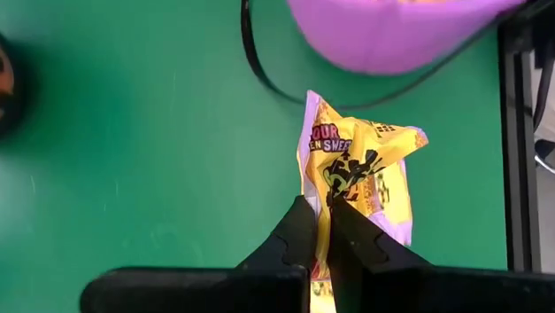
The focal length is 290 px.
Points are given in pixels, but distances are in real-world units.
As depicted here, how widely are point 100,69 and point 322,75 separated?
0.231 m

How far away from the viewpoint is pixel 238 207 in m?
0.271

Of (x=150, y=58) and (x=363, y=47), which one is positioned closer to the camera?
(x=363, y=47)

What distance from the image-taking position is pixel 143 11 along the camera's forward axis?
0.973 feet

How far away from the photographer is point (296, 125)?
26.7cm

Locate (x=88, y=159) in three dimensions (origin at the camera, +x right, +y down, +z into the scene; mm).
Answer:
(-198, 3, 298)

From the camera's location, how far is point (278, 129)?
0.883ft

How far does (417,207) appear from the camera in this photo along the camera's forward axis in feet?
0.810

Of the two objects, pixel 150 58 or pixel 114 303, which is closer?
pixel 114 303

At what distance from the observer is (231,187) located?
0.273m

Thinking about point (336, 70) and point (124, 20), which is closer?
point (336, 70)

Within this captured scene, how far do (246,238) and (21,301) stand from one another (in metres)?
0.258

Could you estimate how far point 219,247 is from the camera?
0.893ft

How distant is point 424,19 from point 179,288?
14.9cm

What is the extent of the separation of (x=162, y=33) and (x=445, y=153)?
0.293 metres

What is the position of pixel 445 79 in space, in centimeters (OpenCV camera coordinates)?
(14.7, -6.7, 24.9)

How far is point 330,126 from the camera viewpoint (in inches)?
3.91
